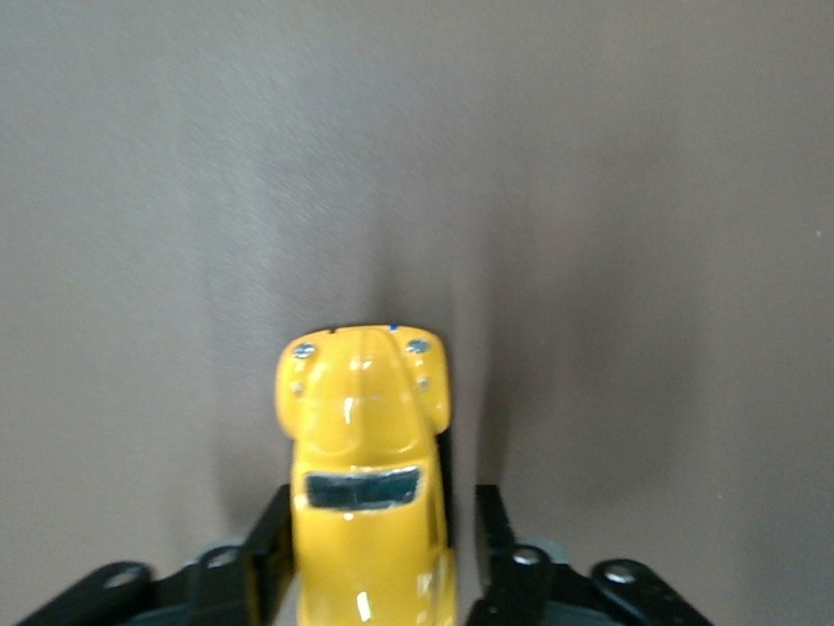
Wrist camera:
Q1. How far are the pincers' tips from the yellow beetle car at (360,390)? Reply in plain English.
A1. Straight-line range from the fingertips to the yellow beetle car: 5.8 cm.

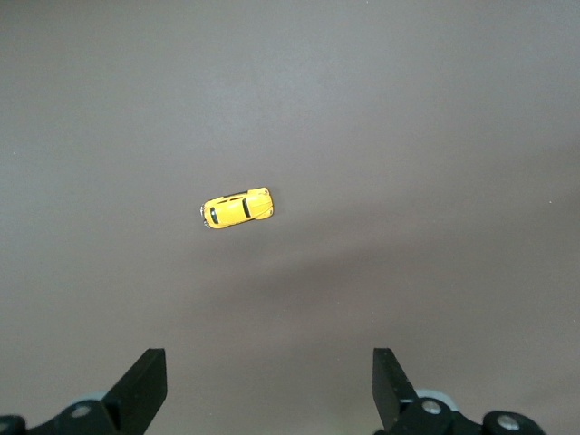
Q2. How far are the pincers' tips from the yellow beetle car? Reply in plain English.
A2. Straight-line range from the fingertips to the yellow beetle car: 37.5 cm.

